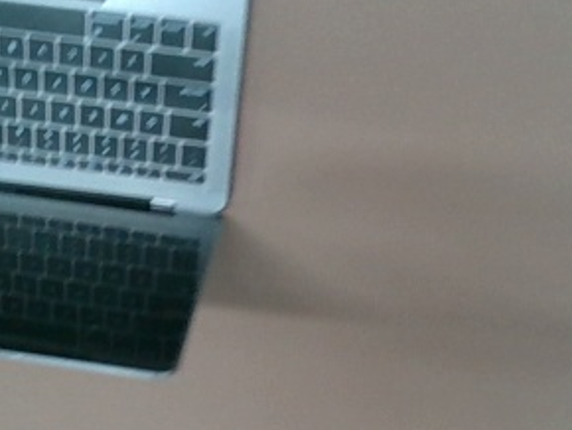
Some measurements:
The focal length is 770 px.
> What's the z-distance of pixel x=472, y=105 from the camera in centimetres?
49.1
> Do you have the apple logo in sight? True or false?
False
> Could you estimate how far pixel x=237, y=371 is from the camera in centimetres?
54.9
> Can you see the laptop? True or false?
True
